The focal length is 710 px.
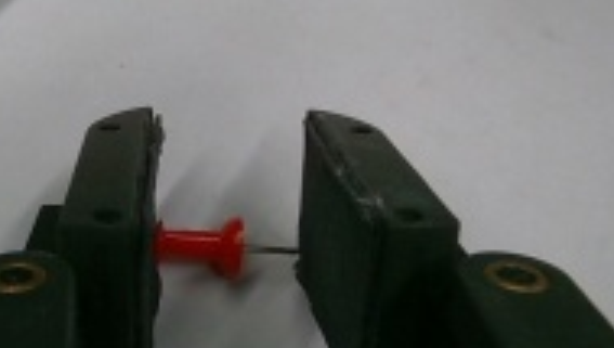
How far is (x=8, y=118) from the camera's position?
0.112 meters

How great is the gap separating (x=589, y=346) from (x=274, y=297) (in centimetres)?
5.1

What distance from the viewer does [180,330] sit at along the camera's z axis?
0.103 meters

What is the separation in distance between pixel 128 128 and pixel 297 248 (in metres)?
0.037

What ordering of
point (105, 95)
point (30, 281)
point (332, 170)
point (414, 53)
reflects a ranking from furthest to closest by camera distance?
point (414, 53) > point (105, 95) > point (332, 170) > point (30, 281)

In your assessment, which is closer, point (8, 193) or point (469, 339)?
point (469, 339)

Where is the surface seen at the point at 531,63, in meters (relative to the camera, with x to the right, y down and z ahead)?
(0.042, -0.021, 0.145)

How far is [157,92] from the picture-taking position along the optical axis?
0.122m

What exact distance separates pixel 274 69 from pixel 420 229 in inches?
2.39

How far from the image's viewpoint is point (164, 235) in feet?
0.346

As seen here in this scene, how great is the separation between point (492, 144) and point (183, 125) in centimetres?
5.5

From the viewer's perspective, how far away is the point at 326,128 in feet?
0.318

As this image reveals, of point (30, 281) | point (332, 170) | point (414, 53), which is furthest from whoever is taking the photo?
point (414, 53)

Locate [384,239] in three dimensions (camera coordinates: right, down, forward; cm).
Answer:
(0.8, 0.7, 7.7)

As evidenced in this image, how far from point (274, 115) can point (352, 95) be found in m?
0.016

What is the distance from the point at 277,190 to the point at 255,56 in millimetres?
27

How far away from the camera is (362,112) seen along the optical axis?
0.426 ft

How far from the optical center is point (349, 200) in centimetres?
8.2

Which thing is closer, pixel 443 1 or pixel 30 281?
pixel 30 281

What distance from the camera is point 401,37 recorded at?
5.52 inches

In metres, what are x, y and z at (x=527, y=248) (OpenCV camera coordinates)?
(0.036, 0.012, 0.125)

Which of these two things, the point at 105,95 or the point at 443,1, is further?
the point at 443,1

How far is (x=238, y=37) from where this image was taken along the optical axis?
0.431 ft
